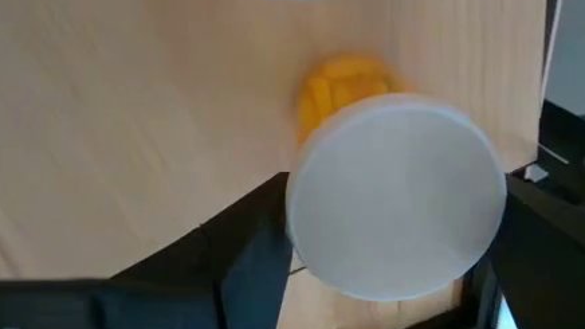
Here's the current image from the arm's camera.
Input: Estimate the distance between the camera and the white-capped orange medicine bottle at (396, 200).
Output: 8.6 cm
